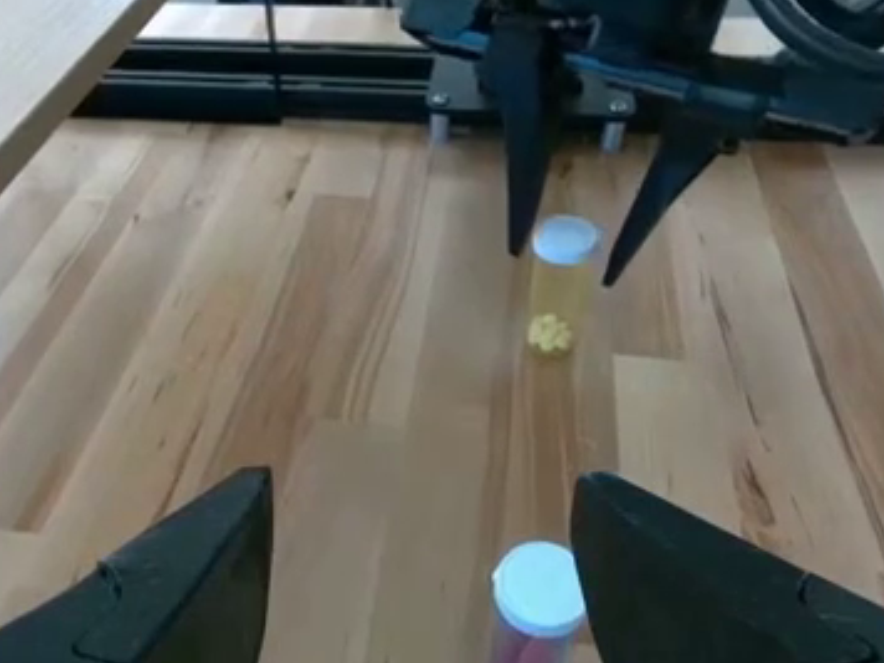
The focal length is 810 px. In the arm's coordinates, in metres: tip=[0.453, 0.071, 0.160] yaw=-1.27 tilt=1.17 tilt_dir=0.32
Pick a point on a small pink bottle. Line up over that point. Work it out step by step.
Small pink bottle: at (532, 626)
Where the gripper would land: below the picture
Error right in the picture ≈ 0.028 m
Error up in the picture ≈ 0.045 m
Picture right, in the arm's axes = (cos(yaw), sin(yaw)) = (cos(-1.27), sin(-1.27)) = (0.296, -0.955)
Picture up, in the arm's axes = (-sin(yaw), cos(yaw)) = (0.955, 0.296)
Move = error right * picture right + error up * picture up = 0.028 * (0.296, -0.955) + 0.045 * (0.955, 0.296) = (0.051, -0.013) m
New position = tip + move = (0.453, 0.071) + (0.051, -0.013) = (0.504, 0.058) m
Length of the move = sqrt(0.051^2 + (-0.013)^2) = 0.053 m
Lined up already (within 0.02 m)? 0.053 >= 0.02, so no
